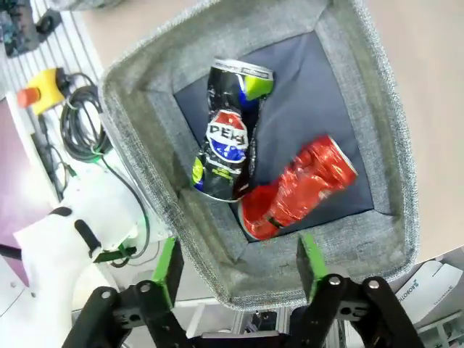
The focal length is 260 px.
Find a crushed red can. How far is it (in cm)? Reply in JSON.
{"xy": [321, 170], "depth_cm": 22.6}
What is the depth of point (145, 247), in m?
0.549
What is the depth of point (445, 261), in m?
1.185
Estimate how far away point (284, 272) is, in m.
0.271
